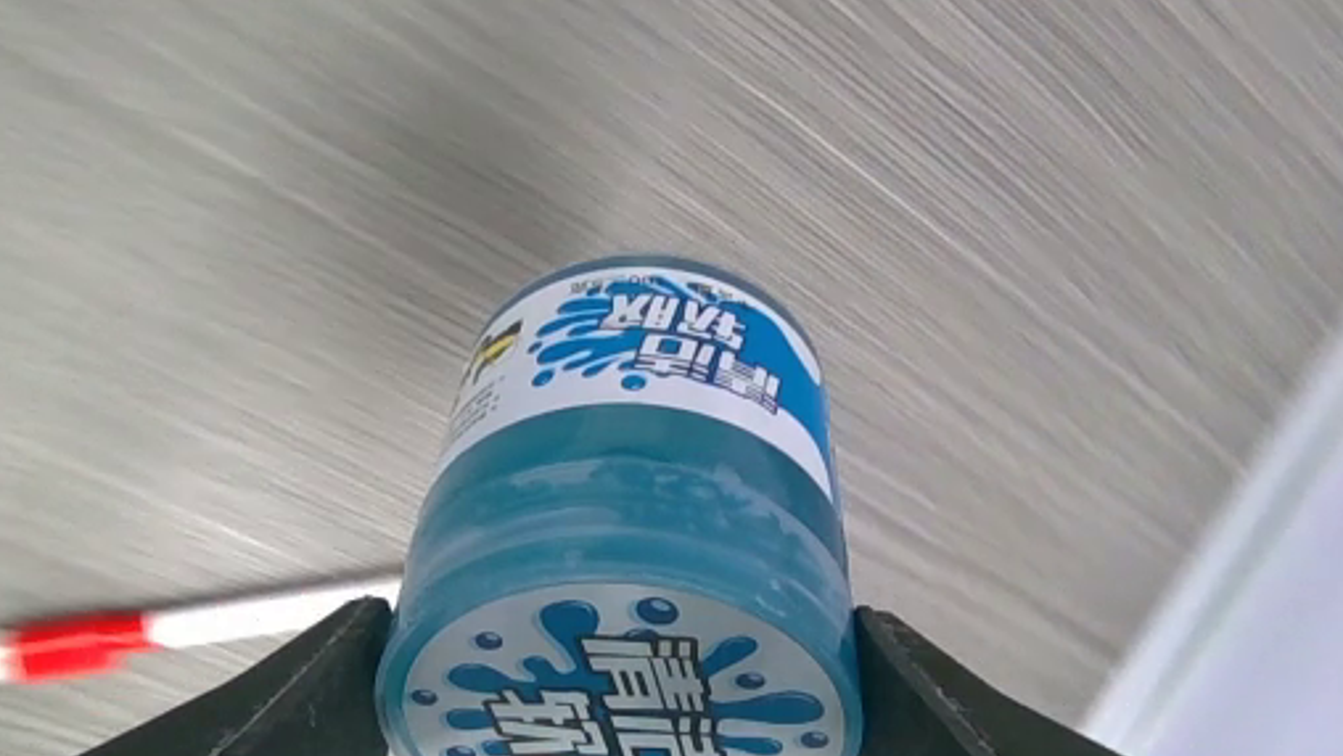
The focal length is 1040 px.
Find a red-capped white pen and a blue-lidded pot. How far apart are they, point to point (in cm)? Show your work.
Red-capped white pen: pixel (67, 646), depth ≈ 25.7 cm
Blue-lidded pot: pixel (619, 664), depth ≈ 12.3 cm
Gap in the image plane ≈ 14.3 cm
Depth gap = 25.7 - 12.3 = 13.4 cm
Straight-line distance = sqrt(gap in the image plane^2 + depth gap^2) = sqrt(14.3^2 + 13.4^2) = 19.6 cm
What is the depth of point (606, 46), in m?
0.27
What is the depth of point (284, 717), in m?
0.10
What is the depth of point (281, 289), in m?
0.26
